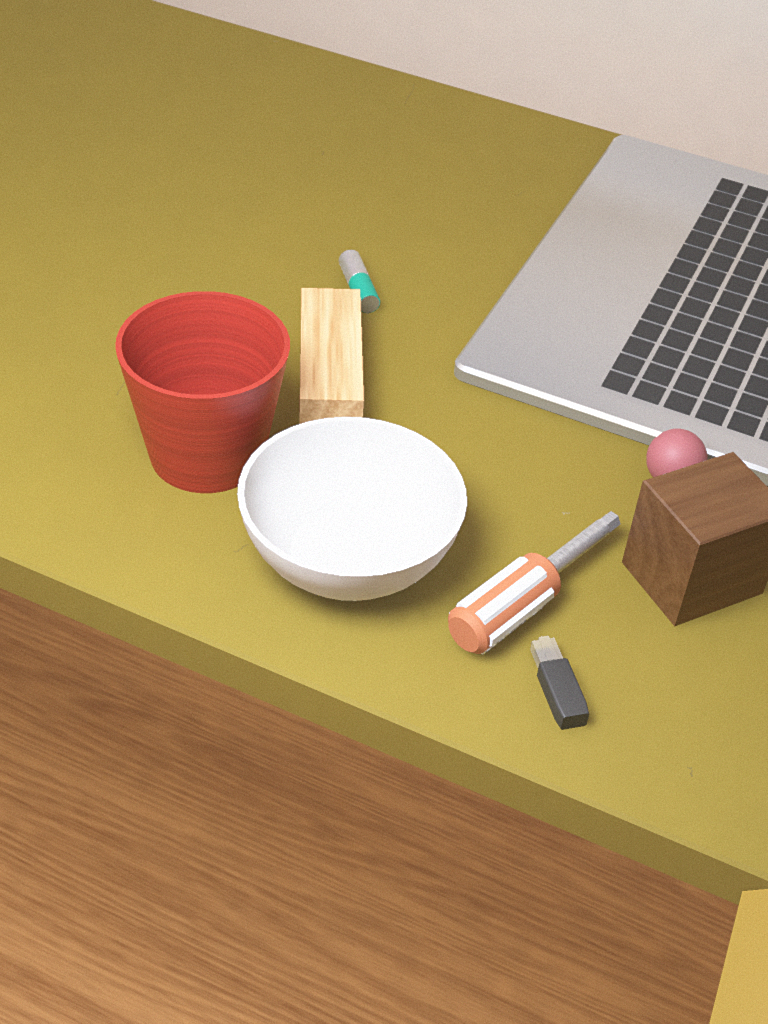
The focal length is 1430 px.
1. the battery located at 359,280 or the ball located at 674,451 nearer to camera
ball
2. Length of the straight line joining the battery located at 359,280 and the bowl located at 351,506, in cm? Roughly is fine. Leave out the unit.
19
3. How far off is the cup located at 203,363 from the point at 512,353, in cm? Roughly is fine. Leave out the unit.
19
